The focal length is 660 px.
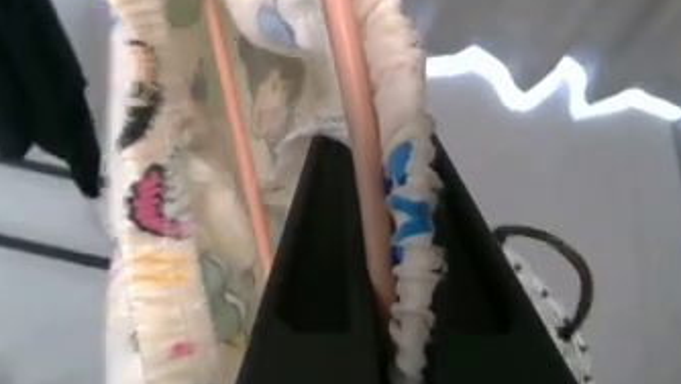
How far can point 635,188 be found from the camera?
1.378m

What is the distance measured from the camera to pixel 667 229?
4.444ft

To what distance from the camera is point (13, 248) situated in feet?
3.520

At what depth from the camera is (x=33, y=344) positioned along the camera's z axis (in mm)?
1037

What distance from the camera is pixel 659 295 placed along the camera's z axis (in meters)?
1.278

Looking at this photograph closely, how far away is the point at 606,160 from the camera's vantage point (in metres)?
1.392
